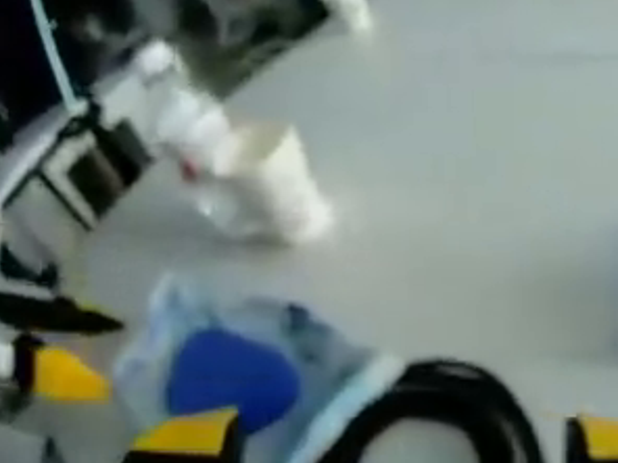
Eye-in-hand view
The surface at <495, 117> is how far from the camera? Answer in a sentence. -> As far as I can tell, the surface at <495, 117> is 13.8 in from the camera.
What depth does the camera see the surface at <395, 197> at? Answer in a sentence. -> The picture puts the surface at <395, 197> at a depth of 13.0 in.
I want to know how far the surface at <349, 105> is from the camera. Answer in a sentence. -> In this image, the depth of the surface at <349, 105> is roughly 19.5 in.
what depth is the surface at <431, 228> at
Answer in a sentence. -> Looking through the camera, the surface at <431, 228> is about 11.4 in away.
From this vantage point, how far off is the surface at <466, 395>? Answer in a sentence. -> Looking through the camera, the surface at <466, 395> is about 7.2 in away.
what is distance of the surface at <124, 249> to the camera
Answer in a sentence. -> In camera coordinates, the surface at <124, 249> has a depth of 19.5 in.
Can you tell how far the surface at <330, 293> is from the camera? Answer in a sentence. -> The picture puts the surface at <330, 293> at a depth of 11.4 in.
